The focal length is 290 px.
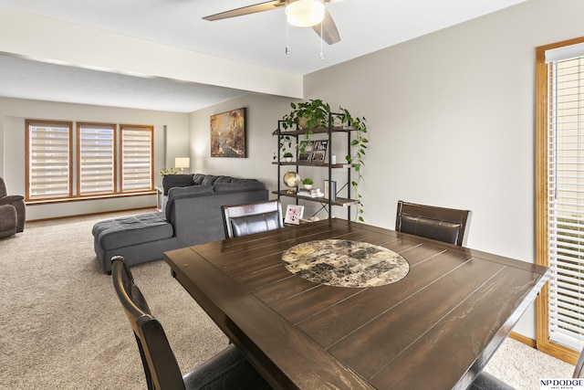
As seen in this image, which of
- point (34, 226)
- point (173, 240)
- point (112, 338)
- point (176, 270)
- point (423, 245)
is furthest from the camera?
point (34, 226)

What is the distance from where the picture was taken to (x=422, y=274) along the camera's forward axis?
1.25 metres

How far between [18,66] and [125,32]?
225 cm

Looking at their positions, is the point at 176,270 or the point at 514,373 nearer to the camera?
the point at 176,270

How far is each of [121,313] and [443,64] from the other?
3.51 metres

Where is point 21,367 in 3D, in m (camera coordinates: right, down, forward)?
(-1.69, 1.08, 1.83)

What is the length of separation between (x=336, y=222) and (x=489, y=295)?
126 centimetres

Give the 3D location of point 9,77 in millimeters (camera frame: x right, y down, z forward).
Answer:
(-4085, -1702, 4242)

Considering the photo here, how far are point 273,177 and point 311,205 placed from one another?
95 cm

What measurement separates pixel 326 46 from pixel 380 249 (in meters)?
2.28

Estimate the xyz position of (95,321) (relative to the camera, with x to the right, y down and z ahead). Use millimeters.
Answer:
(-1578, 1018, 2354)

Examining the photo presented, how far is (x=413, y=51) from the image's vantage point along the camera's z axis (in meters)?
2.78

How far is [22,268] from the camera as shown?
349 centimetres

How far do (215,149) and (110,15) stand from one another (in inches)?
157

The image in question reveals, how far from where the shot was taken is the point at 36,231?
5.18 meters

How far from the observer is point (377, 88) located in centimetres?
310

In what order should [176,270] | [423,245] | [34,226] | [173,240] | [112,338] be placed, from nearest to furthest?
[176,270] → [423,245] → [112,338] → [173,240] → [34,226]

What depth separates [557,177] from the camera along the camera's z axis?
2.01 metres

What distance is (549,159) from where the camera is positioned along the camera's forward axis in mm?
2025

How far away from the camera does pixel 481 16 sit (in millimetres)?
2324

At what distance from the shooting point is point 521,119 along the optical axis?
2.14m

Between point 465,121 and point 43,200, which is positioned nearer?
point 465,121

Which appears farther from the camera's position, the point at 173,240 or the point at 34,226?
the point at 34,226
